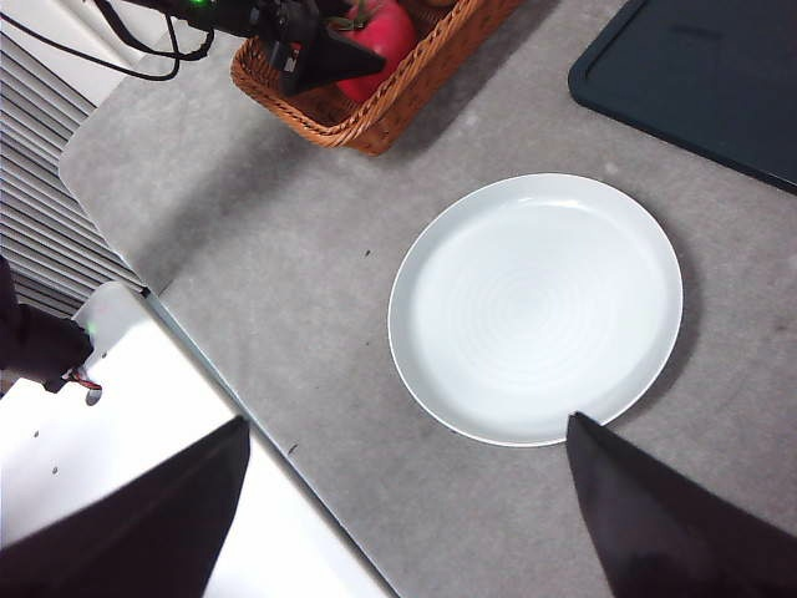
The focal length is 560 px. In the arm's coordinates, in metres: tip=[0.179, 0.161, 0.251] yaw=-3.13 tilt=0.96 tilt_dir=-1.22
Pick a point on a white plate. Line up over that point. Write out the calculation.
White plate: at (536, 307)
Spot straight below the gripper: (588, 542)
Error right in the image: about -0.011 m
Error up in the image: about 0.139 m
Image right, in the arm's axes = (cos(yaw), sin(yaw)) = (cos(-3.13), sin(-3.13)) = (-1.000, -0.012)
Image up, in the arm's axes = (-sin(yaw), cos(yaw)) = (0.012, -1.000)
Move = error right * image right + error up * image up = -0.011 * (-1.000, -0.012) + 0.139 * (0.012, -1.000) = (0.013, -0.139) m
Target = tip + move = (0.179, 0.161) + (0.013, -0.139) = (0.192, 0.022) m
Distance to move = sqrt(0.013^2 + (-0.139)^2) = 0.140 m
Already lined up (within 0.02 m)? 0.140 >= 0.02, so no
